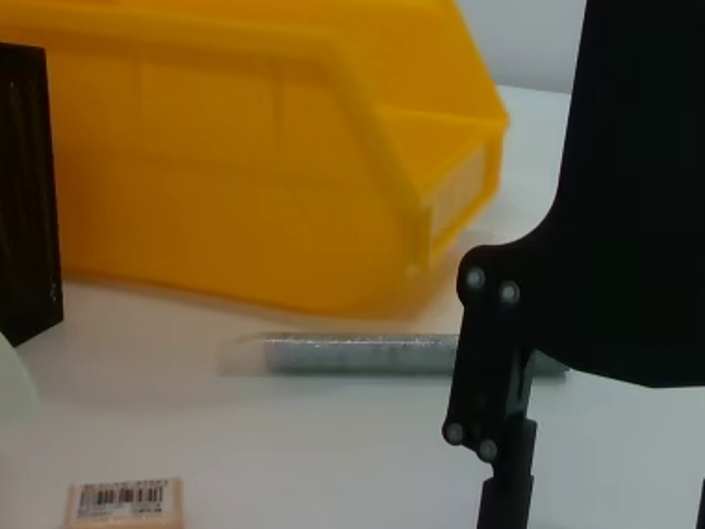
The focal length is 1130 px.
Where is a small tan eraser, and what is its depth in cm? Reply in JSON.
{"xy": [115, 522], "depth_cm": 30.9}
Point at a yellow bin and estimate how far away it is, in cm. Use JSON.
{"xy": [273, 138], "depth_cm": 43.9}
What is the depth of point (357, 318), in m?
0.465
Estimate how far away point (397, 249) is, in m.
0.439
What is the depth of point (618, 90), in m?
0.242
